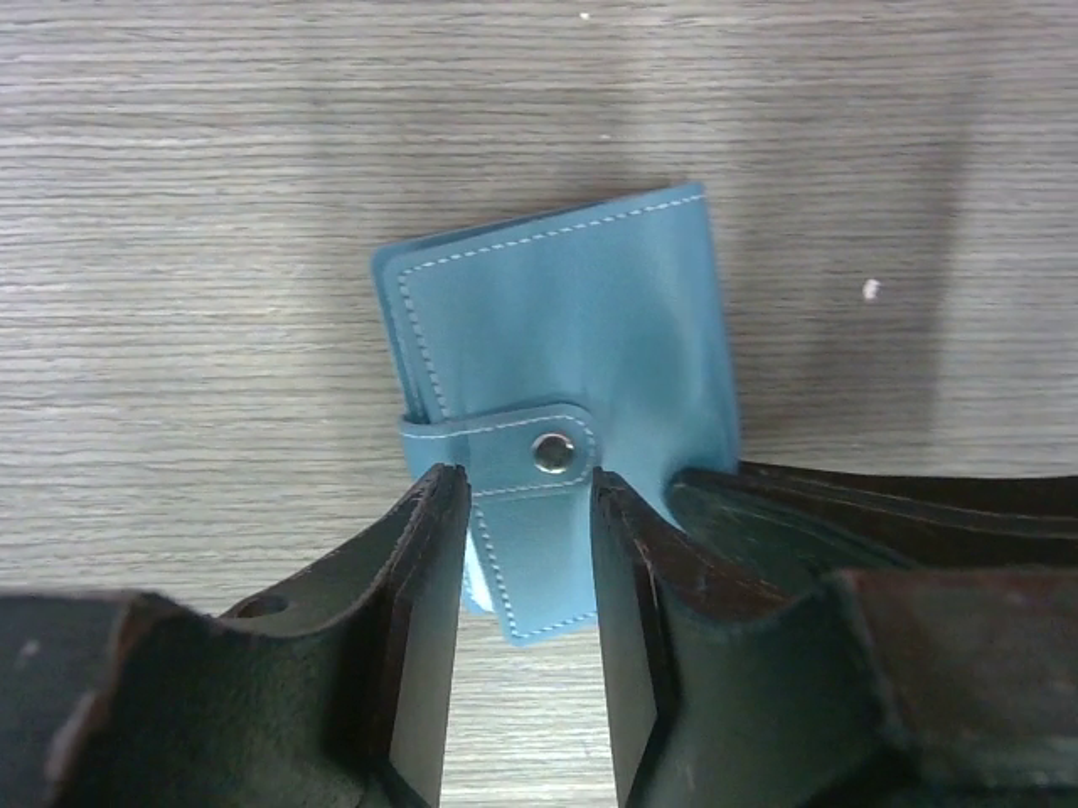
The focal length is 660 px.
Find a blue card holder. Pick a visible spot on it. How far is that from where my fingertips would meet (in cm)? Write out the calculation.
Where the fingertips would meet: pixel (525, 488), depth ≈ 14.9 cm
Blue card holder: pixel (560, 337), depth ≈ 14.6 cm
Forward = object depth - fingertip depth = 14.6 - 14.9 = -0.3 cm
Right of the fingertips ≈ 0.8 cm
Down from the fingertips ≈ -3.4 cm
Straight-line distance = sqrt(forward^2 + right^2 + down^2) = sqrt((-0.3)^2 + 0.8^2 + (-3.4)^2) = 3.5 cm
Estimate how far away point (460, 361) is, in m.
0.148
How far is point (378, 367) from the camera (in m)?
0.168
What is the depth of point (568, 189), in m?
0.157
